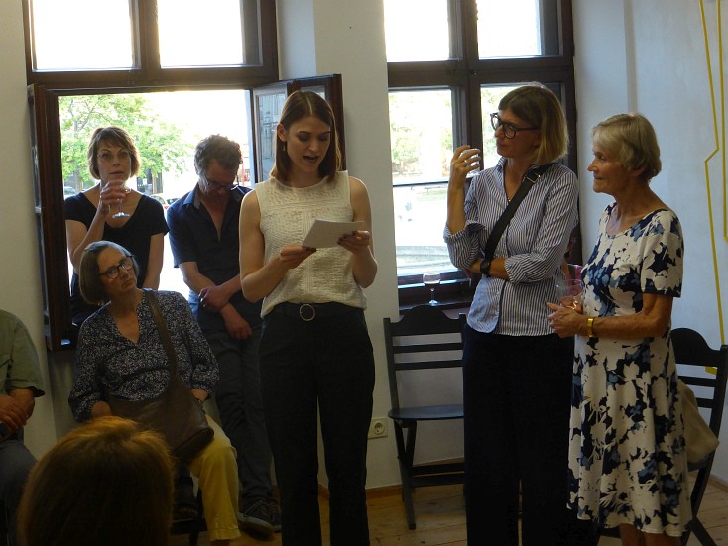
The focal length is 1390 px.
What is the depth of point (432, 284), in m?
6.448
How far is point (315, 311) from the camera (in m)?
4.117
